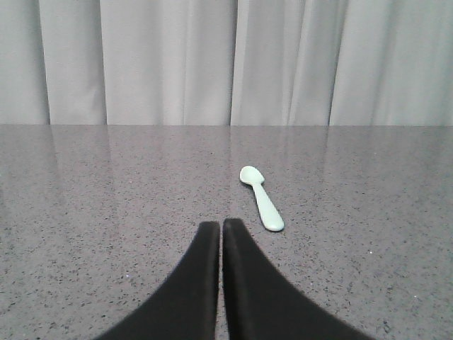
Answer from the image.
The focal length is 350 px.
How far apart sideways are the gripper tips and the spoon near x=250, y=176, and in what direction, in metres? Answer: Close to 0.050 m to the right.
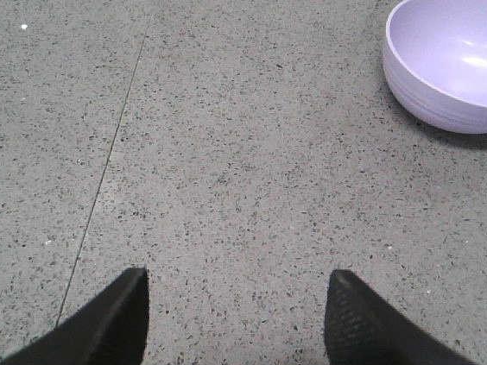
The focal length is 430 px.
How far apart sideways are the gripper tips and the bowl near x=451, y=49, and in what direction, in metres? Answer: Close to 0.184 m to the right.
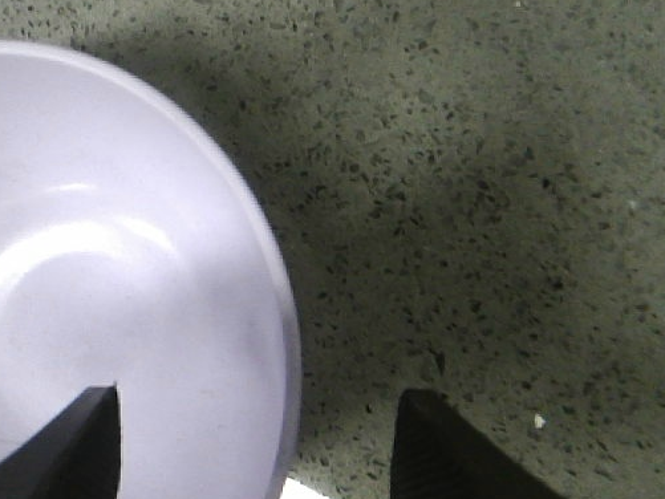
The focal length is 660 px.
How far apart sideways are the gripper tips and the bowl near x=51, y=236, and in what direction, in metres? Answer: Close to 0.057 m to the left.
